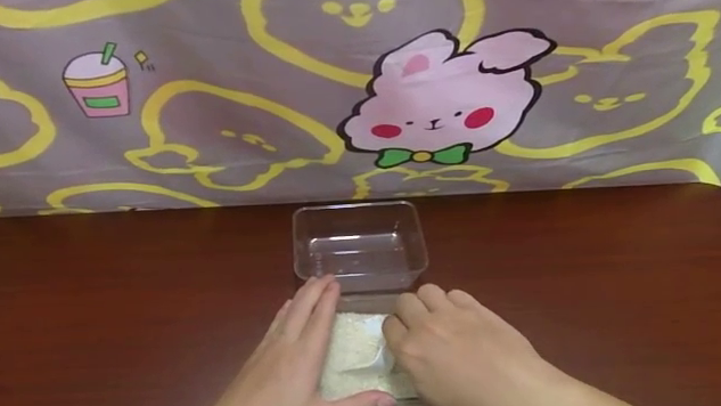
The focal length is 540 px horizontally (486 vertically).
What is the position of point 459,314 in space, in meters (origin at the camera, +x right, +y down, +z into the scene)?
(0.068, 0.086, 0.378)

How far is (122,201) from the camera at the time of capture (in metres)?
0.66

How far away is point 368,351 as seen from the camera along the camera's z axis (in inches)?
17.58

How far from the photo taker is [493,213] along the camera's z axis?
0.75 m

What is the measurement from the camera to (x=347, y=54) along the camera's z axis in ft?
1.45

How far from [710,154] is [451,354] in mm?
516

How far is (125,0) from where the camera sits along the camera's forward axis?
1.327ft

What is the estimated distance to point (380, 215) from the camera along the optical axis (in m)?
0.66

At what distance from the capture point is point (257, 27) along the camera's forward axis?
41.7 centimetres

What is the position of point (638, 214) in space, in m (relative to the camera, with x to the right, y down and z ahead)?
(0.357, 0.018, 0.732)

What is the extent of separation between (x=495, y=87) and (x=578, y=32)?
0.272 ft

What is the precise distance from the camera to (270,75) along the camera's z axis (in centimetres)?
46.7

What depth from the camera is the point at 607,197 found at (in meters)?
0.76

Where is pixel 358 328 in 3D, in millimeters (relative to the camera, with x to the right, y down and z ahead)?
(-2, 120, 462)

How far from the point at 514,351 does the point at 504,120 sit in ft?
0.94

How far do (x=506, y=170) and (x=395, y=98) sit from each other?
0.20 m
